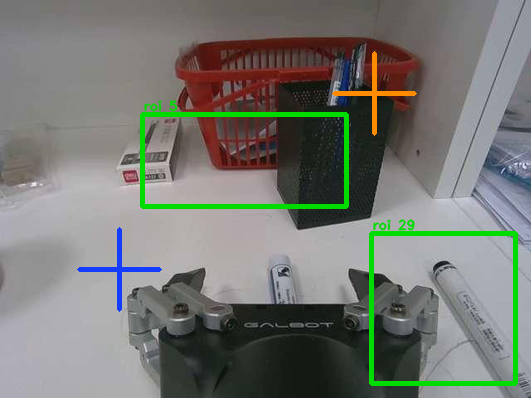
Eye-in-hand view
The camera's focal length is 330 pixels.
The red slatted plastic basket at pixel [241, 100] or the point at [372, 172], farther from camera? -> Out of the red slatted plastic basket at pixel [241, 100] and the point at [372, 172], the one further from the camera is the red slatted plastic basket at pixel [241, 100].
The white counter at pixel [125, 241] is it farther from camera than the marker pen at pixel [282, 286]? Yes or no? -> yes
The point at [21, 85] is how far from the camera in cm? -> In this image, the depth of the point at [21, 85] is roughly 46.0 cm.
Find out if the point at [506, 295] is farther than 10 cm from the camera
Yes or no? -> yes
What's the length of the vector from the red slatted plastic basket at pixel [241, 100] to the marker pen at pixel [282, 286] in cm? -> The red slatted plastic basket at pixel [241, 100] and the marker pen at pixel [282, 286] are 19.0 cm apart.
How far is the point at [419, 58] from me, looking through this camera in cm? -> Along the camera's viewing axis, the point at [419, 58] is 33.0 cm out.
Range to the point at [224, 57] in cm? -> From where the picture was taken, the point at [224, 57] is about 43.8 cm away.
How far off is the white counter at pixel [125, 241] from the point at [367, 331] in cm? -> Measured point to point, the point at [367, 331] and the white counter at pixel [125, 241] are 22.0 cm apart.
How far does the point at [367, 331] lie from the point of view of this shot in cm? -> As far as I can tell, the point at [367, 331] is 12.2 cm from the camera.
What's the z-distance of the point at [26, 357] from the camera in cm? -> In this image, the depth of the point at [26, 357] is roughly 19.1 cm.
